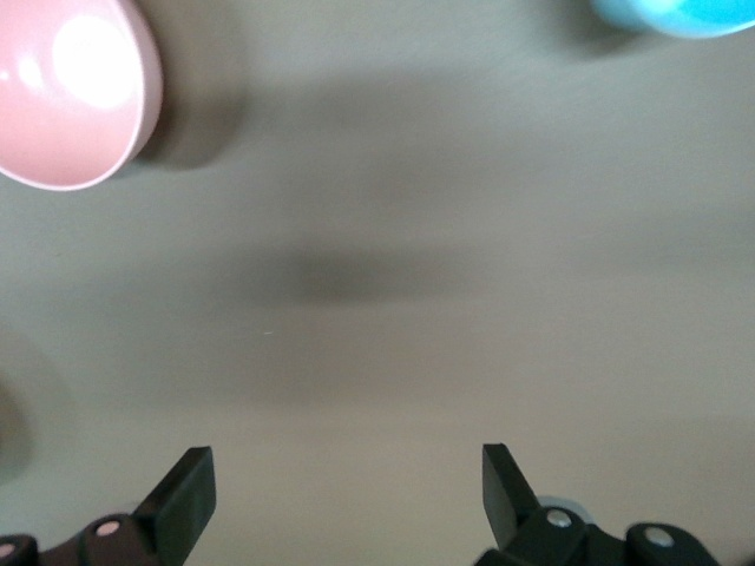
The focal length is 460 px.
Operator: Would moving the gripper 3.9 centimetres in its pointing direction leave it still before the light blue plate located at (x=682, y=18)? (Y/N)
Robot: Y.
Operator: Must the end effector translate rightward to align with the light blue plate? (Y/N)
Robot: Y.
